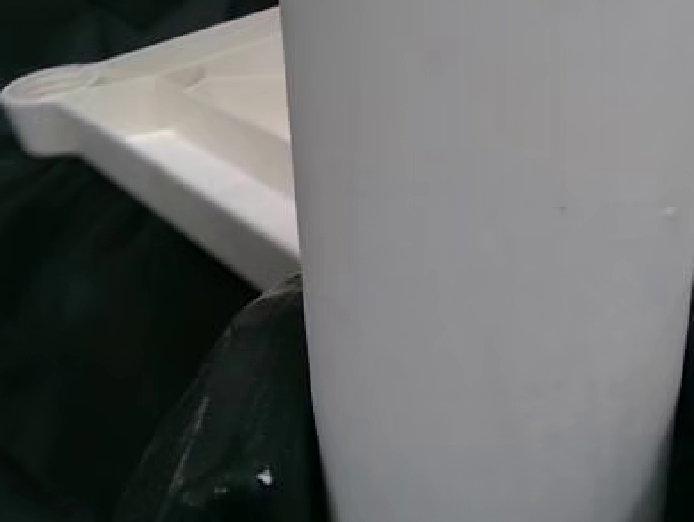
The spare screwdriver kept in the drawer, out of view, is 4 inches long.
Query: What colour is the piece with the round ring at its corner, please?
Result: White or off-white.
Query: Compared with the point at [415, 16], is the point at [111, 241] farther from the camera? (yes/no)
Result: yes
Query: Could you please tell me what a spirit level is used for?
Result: A spirit level is used to check whether a surface is perfectly horizontal or vertical.
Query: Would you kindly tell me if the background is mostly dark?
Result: Yes, it is.
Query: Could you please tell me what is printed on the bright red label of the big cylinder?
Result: The big cylinder has no red label; its visible surface is plain.
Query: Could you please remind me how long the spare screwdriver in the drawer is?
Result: The spare screwdriver is 4 inches long.
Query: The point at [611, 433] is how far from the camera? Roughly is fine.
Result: 0.06 metres
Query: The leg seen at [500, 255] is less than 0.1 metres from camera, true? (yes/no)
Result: yes
